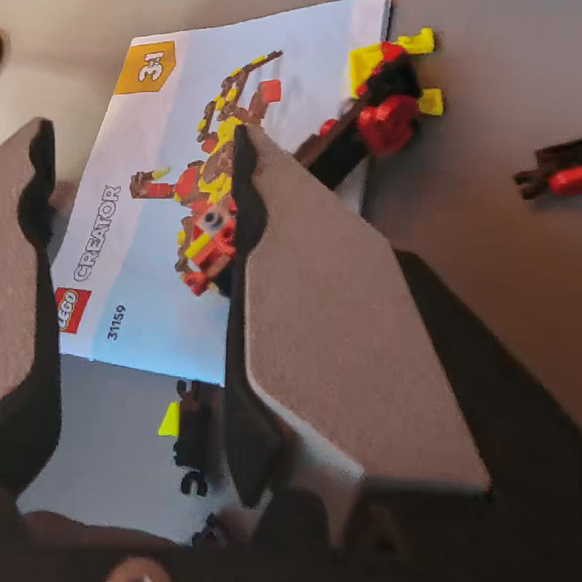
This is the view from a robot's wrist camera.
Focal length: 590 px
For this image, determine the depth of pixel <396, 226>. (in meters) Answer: 0.172 meters from the camera.
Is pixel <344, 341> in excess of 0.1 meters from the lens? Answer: No.
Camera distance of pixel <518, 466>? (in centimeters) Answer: It's about 7.6 centimeters away.
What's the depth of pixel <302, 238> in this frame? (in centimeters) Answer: Roughly 9.8 centimeters.
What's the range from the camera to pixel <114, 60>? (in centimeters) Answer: That's 23.4 centimeters.
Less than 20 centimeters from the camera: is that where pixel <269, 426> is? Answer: Yes.
